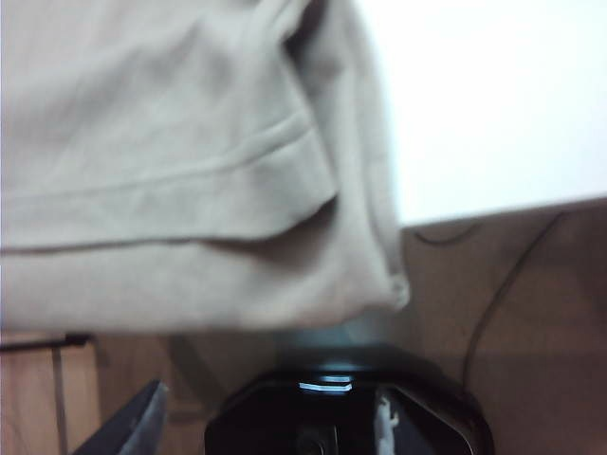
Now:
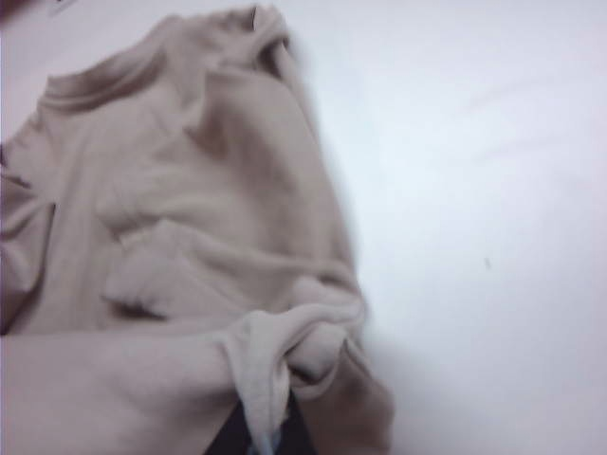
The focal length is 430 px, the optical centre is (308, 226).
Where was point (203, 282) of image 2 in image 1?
out of view
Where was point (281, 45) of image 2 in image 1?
out of view
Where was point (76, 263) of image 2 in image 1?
out of view
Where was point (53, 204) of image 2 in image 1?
out of view
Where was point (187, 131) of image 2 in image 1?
out of view
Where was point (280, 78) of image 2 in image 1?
out of view
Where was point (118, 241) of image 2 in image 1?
out of view
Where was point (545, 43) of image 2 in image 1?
out of view
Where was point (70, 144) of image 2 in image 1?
out of view
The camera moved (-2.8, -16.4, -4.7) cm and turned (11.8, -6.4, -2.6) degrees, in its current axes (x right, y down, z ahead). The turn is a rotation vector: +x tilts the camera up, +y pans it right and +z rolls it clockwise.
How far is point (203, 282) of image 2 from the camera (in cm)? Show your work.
Same point in image 1: out of view, so can't triangulate
Depth ≈ 28.6 cm
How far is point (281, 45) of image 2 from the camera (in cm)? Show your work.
Same point in image 1: out of view, so can't triangulate
Depth ≈ 29.3 cm
